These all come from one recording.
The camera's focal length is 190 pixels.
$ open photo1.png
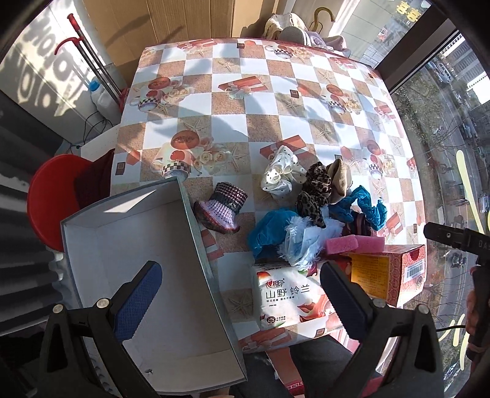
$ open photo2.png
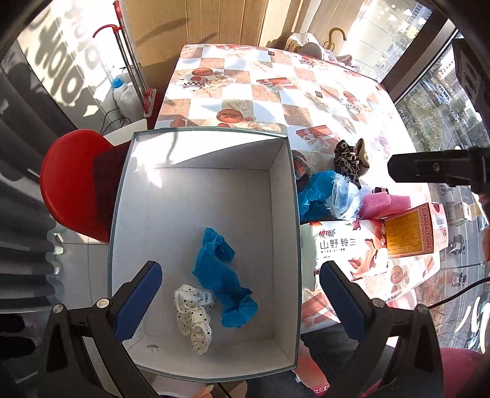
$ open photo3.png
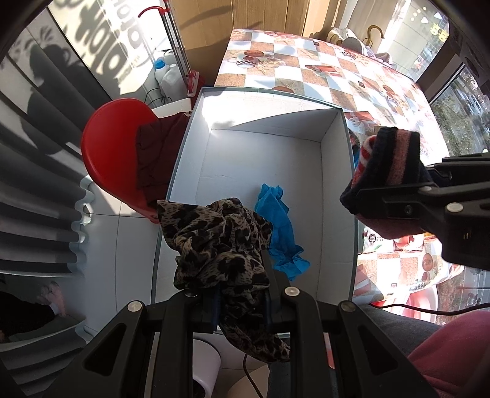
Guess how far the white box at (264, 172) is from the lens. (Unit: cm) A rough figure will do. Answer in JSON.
{"value_cm": 29}
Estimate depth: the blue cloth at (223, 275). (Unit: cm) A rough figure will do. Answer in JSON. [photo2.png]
{"value_cm": 21}
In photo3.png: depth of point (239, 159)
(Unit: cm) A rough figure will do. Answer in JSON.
{"value_cm": 30}
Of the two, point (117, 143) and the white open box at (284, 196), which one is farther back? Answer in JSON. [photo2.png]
{"value": "point (117, 143)"}
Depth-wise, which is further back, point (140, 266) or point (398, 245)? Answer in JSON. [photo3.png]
{"value": "point (140, 266)"}
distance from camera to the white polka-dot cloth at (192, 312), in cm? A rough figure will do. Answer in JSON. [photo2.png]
{"value_cm": 19}
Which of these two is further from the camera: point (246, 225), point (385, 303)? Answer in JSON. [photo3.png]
{"value": "point (385, 303)"}
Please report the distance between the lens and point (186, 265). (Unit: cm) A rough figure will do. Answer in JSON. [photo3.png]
{"value_cm": 7}
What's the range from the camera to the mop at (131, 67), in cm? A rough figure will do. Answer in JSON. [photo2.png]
{"value_cm": 53}
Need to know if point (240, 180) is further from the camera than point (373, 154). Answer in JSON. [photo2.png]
{"value": false}
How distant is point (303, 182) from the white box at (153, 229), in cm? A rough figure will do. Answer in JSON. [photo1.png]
{"value_cm": 26}
